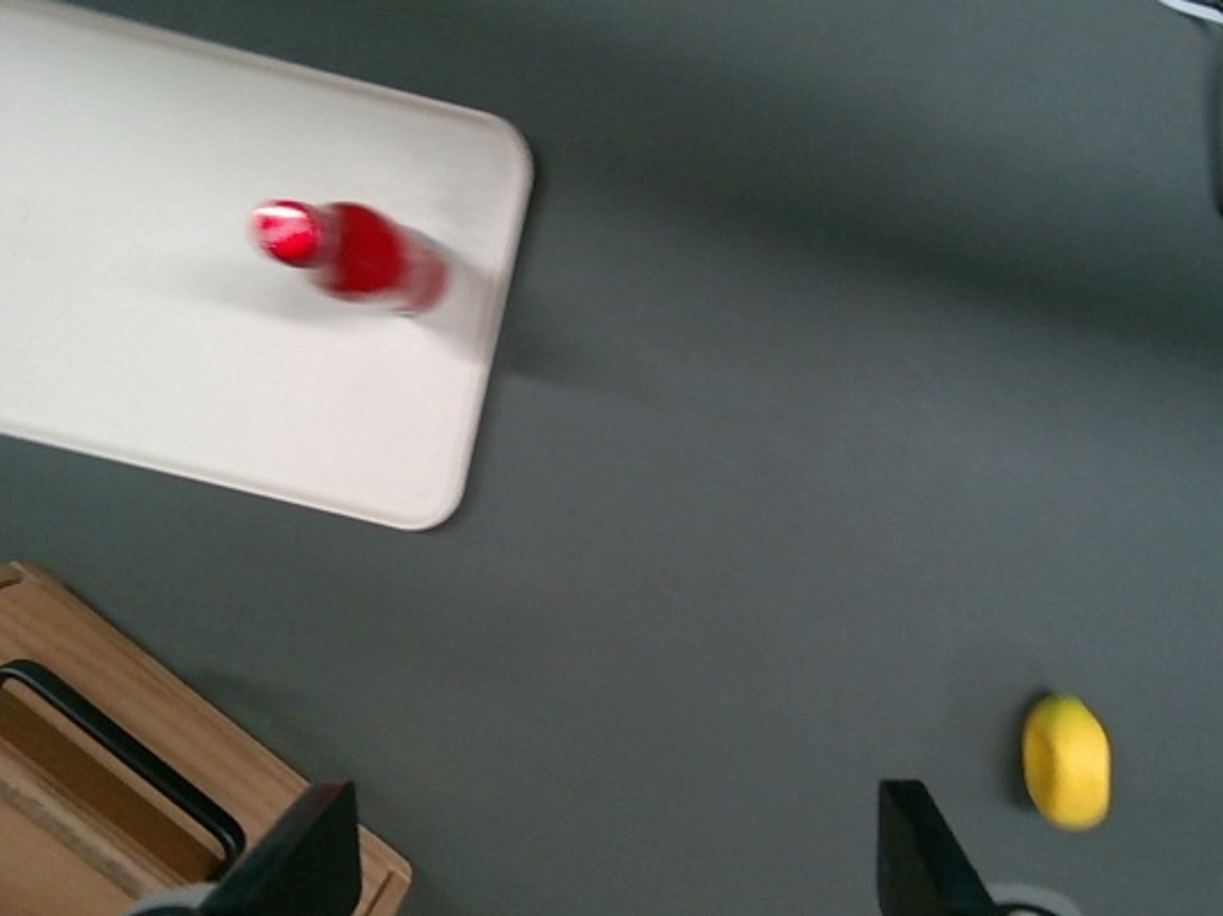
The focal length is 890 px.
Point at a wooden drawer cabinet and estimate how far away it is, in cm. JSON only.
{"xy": [58, 795], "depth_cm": 44.5}
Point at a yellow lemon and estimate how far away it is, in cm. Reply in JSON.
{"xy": [1063, 761], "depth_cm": 57.0}
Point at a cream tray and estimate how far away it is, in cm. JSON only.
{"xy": [127, 335], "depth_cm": 56.3}
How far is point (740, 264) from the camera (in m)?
0.564
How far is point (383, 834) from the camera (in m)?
0.618
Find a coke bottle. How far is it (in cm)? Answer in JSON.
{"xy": [351, 253], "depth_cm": 42.7}
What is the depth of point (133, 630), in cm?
59.5
